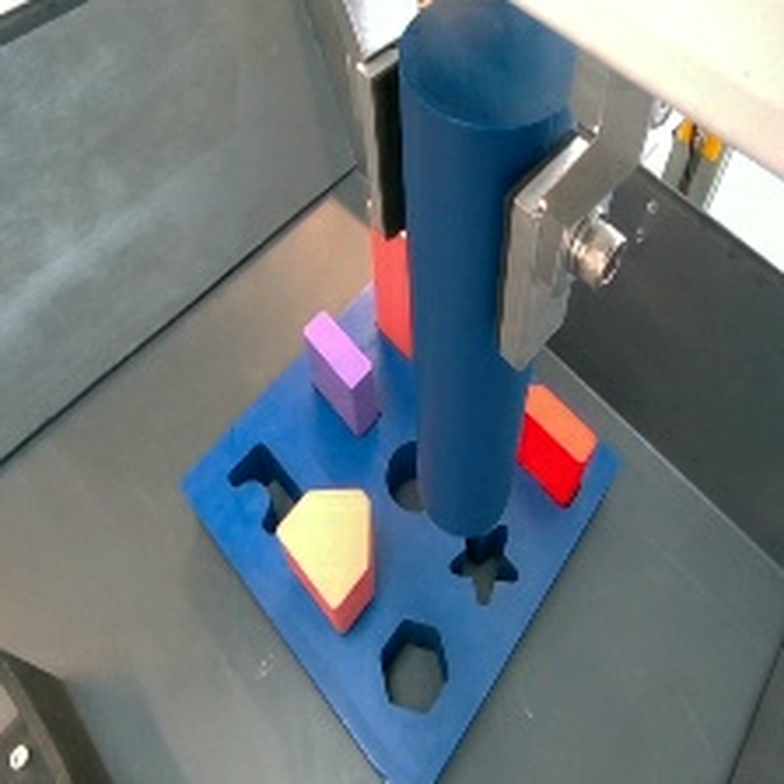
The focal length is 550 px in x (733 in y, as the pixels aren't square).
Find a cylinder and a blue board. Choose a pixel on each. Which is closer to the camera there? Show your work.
Cylinder: pixel (488, 85), depth ≈ 11.3 cm
Blue board: pixel (418, 600), depth ≈ 35.6 cm
Depths: 11.3 < 35.6
Closer to the camera: cylinder
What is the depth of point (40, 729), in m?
0.31
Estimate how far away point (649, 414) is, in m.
0.46
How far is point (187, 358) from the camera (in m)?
0.49
